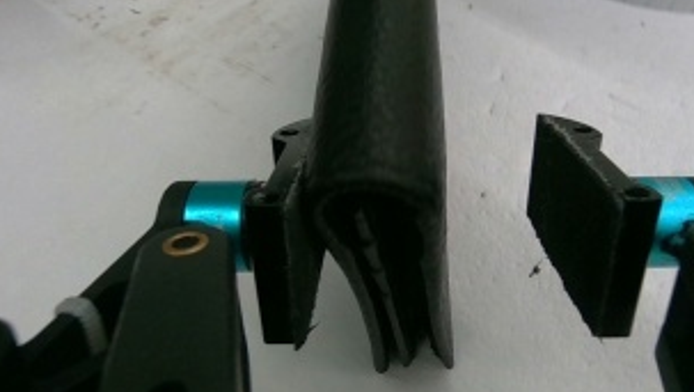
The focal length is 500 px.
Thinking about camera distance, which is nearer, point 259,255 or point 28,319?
point 259,255

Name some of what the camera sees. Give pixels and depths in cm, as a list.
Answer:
- wallet (381, 79): 8.5 cm

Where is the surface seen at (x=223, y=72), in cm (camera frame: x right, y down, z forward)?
(-5.3, -5.4, 22.0)

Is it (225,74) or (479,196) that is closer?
(479,196)

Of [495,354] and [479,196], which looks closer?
[495,354]

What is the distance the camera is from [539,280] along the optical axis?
5.85 inches

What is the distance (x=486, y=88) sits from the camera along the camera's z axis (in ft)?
0.645

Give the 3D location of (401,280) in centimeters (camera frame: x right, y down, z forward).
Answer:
(1.0, 1.6, 9.2)

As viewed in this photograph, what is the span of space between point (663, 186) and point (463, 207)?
3.40 inches

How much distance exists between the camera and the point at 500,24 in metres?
0.218

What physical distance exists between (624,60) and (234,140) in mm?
162

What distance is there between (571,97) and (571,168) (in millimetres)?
113

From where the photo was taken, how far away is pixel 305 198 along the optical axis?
8.4cm

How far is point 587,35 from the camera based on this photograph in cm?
20.7

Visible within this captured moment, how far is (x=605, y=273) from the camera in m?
0.079

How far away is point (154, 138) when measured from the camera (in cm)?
20.2

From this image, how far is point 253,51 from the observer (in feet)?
0.740

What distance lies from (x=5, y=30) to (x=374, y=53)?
24.6 centimetres
